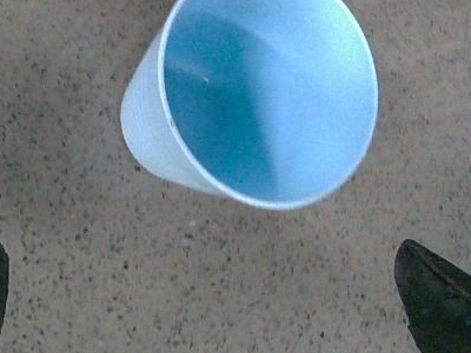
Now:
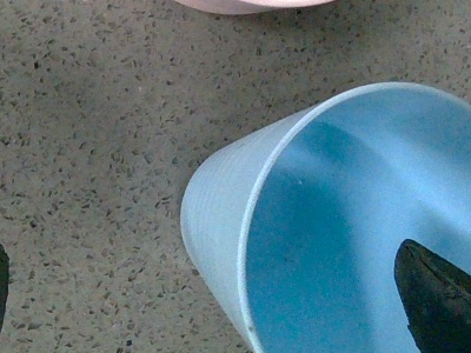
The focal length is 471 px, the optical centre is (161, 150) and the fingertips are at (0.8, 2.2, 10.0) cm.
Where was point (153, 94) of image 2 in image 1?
[90, 23]
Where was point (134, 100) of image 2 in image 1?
[75, 28]
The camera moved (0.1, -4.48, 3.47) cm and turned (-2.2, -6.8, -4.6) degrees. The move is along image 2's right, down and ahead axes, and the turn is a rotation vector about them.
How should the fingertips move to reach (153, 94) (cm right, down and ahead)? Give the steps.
Match in image 1: (90, 23)
Lens distortion: small
Without the rotation = (90, 23) rotated by (2.2, 6.8, 4.6) degrees = (157, 2)
Parallax in y = 2 - 94 = -92 px
Pixels from centre = 2 - 150 = -148 px
Depth = (focal length · move down - pixels from centre · move ahead) / parallax = (471 · (-4.48) - (-148) · 3.47) / (-92) = (-2110.08 - (-513.56)) / (-92) = -1596.52 / (-92) = 17.4 cm
Right of the camera = (x - centre x) · depth / focal length = (153 - 161) · 17.4 / 471 = -0.3 cm
Down from the camera = (y - centre y) · depth / focal length = (94 - 150) · 17.4 / 471 = -2.1 cm
Offset = (right, down, depth) - fingertips = (-0.3, -2.1, 17.4) - (0.8, 2.2, 10.0) = (-1.1, -4.3, 7.4) cm
Would closing now pinch that exact spot? no
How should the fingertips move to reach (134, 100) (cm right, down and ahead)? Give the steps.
Match in image 1: (75, 28)
Lens distortion: small
Without the rotation = (75, 28) rotated by (2.2, 6.8, 4.6) degrees = (142, 6)
Parallax in y = 6 - 100 = -94 px
Pixels from centre = 6 - 150 = -144 px
Depth = (focal length · move down - pixels from centre · move ahead) / parallax = (471 · (-4.48) - (-144) · 3.47) / (-94) = (-2110.08 - (-499.68)) / (-94) = -1610.4 / (-94) = 17.1 cm
Right of the camera = (x - centre x) · depth / focal length = (134 - 161) · 17.1 / 471 = -1.0 cm
Down from the camera = (y - centre y) · depth / focal length = (100 - 150) · 17.1 / 471 = -1.8 cm
Offset = (right, down, depth) - fingertips = (-1.0, -1.8, 17.1) - (0.8, 2.2, 10.0) = (-1.8, -4.0, 7.1) cm
Would closing now pinch that exact spot? no
